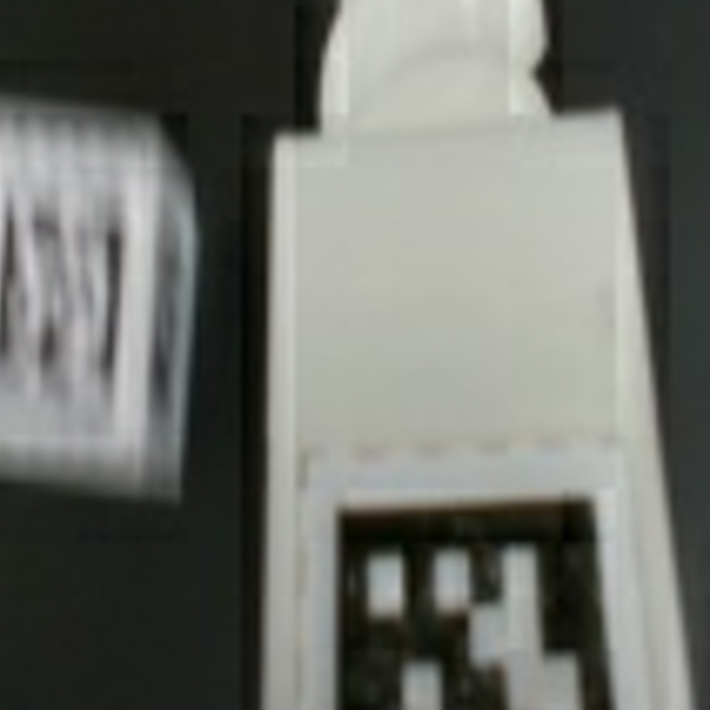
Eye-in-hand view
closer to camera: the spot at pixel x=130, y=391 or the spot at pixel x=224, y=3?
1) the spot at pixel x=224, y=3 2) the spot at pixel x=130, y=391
2
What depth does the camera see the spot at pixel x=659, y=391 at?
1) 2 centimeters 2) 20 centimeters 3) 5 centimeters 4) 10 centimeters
2
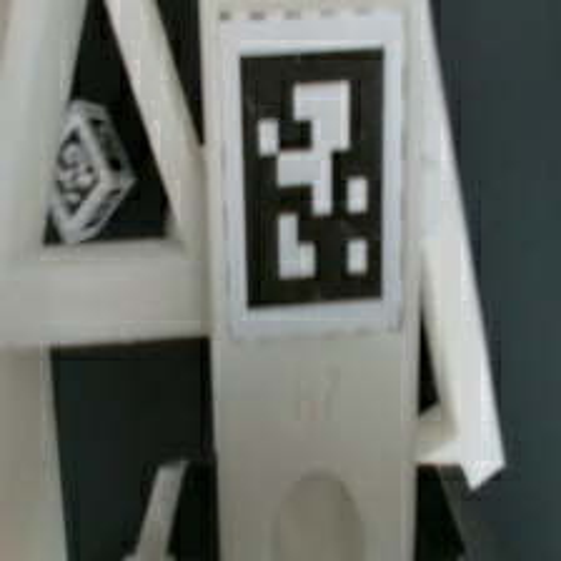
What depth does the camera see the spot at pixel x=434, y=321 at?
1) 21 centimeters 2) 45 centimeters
1
